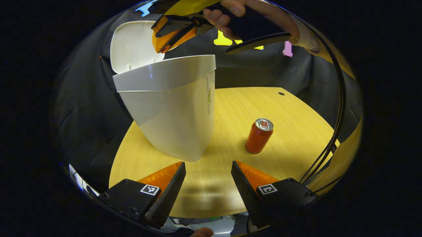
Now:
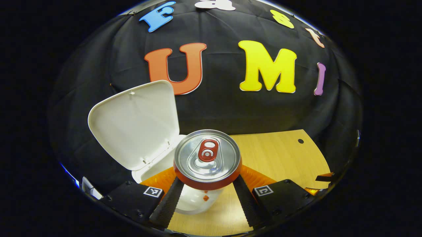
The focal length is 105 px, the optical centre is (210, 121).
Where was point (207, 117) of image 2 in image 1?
hidden
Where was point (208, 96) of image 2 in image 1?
[187, 52]
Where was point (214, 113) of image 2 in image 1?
hidden
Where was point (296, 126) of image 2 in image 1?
[274, 84]
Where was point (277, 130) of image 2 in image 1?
[254, 83]
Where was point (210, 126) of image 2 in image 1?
hidden
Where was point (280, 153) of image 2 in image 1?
[262, 100]
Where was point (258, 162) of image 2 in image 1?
[241, 105]
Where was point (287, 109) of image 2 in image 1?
[260, 63]
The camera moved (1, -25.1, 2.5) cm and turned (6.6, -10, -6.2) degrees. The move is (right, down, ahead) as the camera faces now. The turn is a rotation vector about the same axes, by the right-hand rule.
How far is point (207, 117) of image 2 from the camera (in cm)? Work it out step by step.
In image 1: hidden, so can't triangulate
Depth by eye ≈ 54.4 cm
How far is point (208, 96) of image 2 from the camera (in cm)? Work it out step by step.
In image 1: (187, 52)
Lens distortion: too large to triangulate
Depth by eye ≈ 48.4 cm
